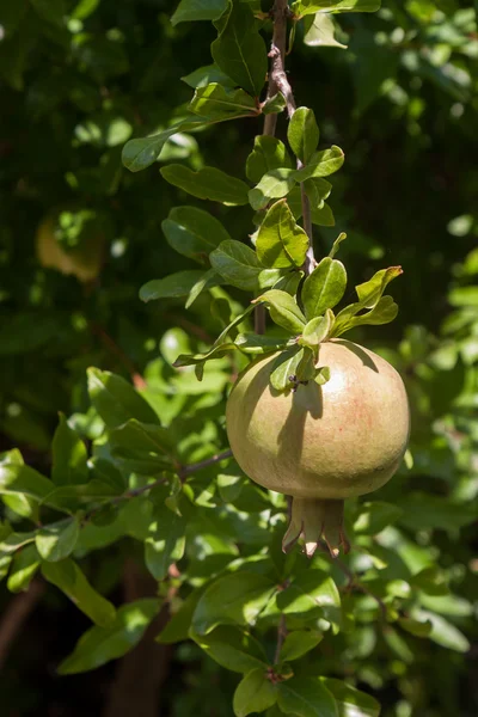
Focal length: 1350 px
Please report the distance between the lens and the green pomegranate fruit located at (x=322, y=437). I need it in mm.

502

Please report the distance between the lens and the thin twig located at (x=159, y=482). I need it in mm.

625

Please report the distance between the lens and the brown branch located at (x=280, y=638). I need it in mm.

617

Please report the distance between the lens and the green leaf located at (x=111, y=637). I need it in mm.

704

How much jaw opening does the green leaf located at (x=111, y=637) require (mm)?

19

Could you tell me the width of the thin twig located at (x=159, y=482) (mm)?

3

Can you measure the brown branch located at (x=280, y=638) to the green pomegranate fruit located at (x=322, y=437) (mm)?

152

